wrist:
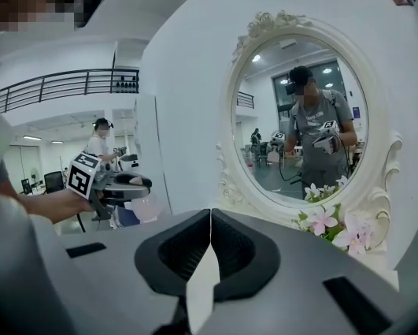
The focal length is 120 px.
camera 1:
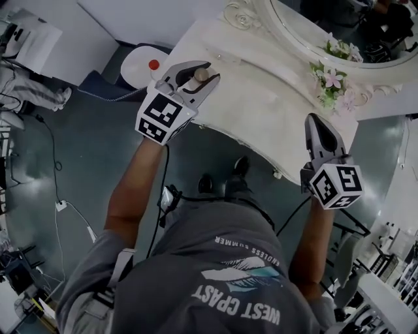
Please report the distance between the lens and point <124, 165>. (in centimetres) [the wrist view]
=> 234.2 cm
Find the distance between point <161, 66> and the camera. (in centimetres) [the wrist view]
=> 102.9 cm
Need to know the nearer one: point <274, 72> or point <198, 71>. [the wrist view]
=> point <274, 72>
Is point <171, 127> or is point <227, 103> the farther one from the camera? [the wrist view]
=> point <171, 127>
